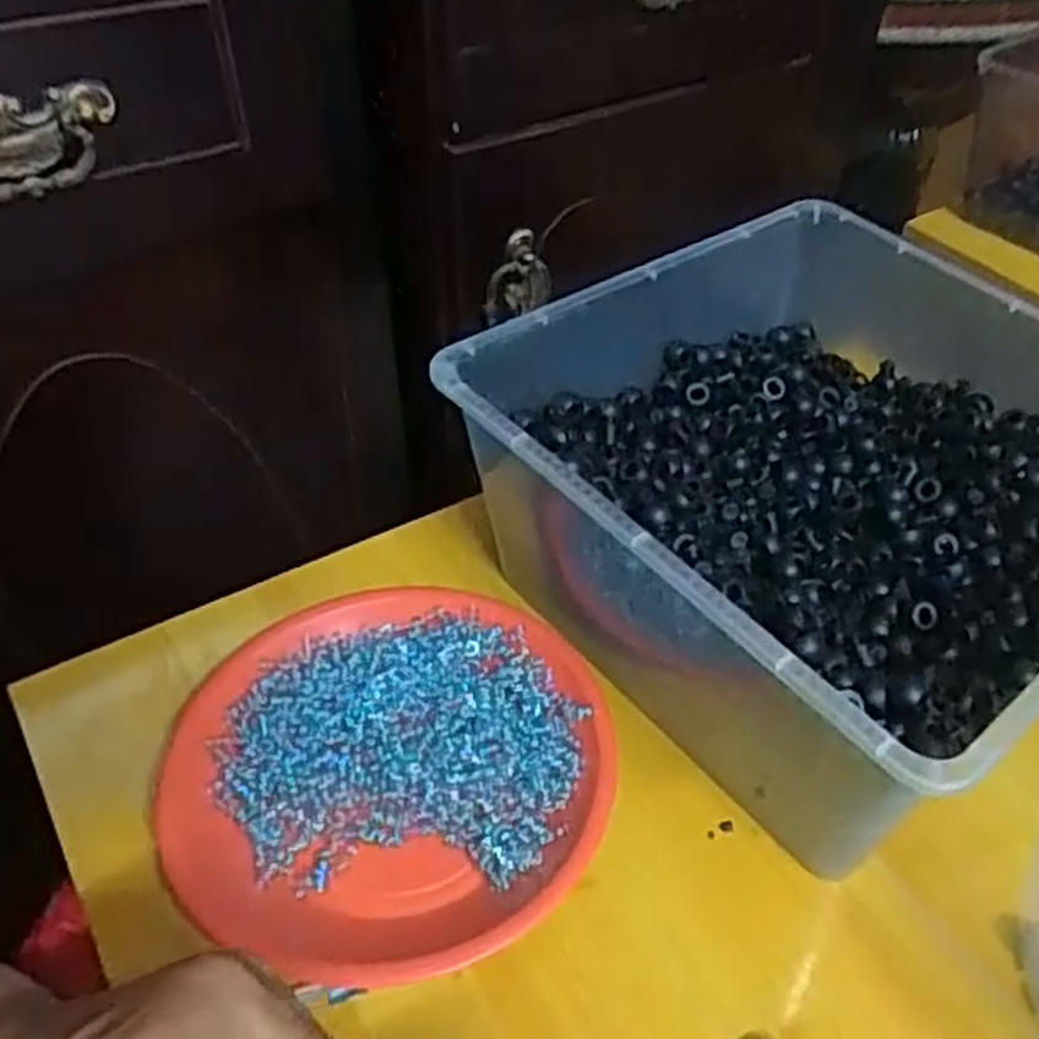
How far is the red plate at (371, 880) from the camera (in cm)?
43.9
